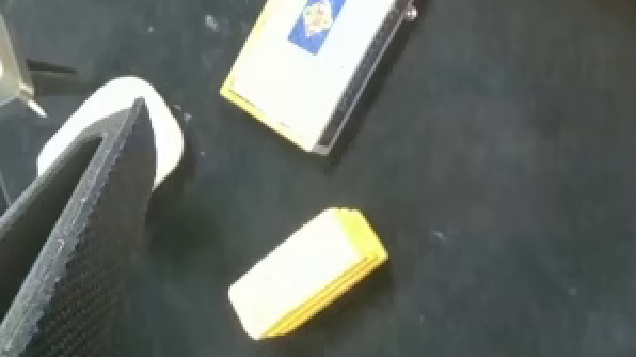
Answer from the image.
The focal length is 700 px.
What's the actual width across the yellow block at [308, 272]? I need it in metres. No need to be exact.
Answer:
About 0.03 m.
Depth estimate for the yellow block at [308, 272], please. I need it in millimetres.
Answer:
About 302 mm.
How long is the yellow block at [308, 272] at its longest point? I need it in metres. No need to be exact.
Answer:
About 0.07 m.
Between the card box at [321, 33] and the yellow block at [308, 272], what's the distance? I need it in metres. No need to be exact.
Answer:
About 0.11 m.
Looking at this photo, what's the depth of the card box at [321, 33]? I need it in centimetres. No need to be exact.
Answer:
About 33 cm.
